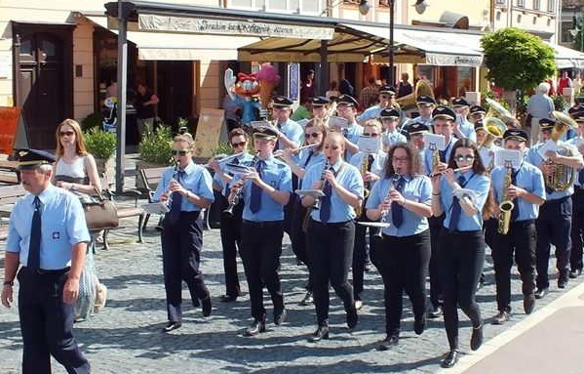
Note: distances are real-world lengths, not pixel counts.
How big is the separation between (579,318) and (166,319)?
12.1 feet

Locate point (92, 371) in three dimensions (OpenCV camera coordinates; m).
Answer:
(-1.47, 1.36, 8.07)

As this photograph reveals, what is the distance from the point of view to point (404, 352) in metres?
8.61

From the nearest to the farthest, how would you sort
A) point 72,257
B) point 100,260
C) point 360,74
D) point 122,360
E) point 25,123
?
point 72,257 → point 122,360 → point 100,260 → point 25,123 → point 360,74

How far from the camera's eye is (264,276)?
908 cm

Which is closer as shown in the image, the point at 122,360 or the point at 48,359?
the point at 48,359

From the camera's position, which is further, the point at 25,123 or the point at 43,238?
the point at 25,123

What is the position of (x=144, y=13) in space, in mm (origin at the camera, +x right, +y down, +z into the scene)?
(-2157, -2544, 16048)

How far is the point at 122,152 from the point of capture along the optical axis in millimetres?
16446

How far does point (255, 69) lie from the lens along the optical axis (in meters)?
28.3

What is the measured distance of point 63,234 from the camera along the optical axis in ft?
22.8

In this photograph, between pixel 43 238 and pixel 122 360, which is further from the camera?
pixel 122 360

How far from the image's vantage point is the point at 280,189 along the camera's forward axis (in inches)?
358

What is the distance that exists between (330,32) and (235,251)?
11164mm

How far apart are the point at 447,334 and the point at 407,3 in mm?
27817

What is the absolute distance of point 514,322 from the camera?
376 inches

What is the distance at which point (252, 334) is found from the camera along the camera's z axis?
9080 millimetres

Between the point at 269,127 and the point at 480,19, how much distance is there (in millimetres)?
33068

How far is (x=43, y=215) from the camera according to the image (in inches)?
274

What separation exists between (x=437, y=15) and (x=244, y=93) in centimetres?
1764

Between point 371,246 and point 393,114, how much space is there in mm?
1583

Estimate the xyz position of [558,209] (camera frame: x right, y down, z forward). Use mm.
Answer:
(2645, 223, 10772)

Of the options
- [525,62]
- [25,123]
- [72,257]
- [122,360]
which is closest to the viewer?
[72,257]
